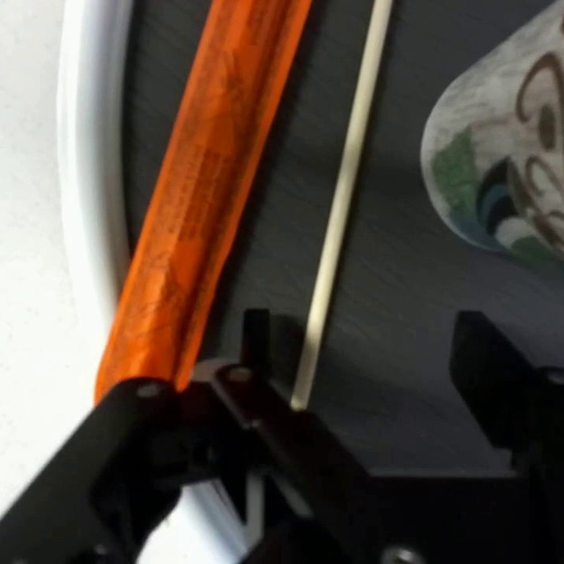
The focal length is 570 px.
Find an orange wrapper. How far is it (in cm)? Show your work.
Position in the image: (251, 34)
Endpoints: (156, 186), (241, 213)
Size in the image = sqrt((241 - 156)^2 + (213 - 186)^2) = 89 px
Actual size: about 2.5 cm
Distance from the camera = focal length * actual size / size in the image = 570 * 2.5 / 89 = 16.0 cm
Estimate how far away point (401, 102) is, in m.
0.175
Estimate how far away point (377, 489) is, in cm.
8.2
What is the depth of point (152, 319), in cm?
15.5
